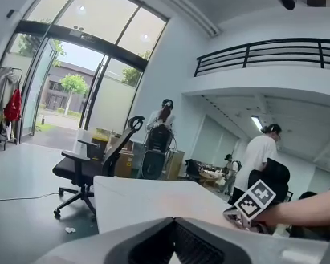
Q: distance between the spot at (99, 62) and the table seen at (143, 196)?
3.24 m.
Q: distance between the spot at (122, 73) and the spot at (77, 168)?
2.66 m.
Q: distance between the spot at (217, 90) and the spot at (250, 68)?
0.80 m.
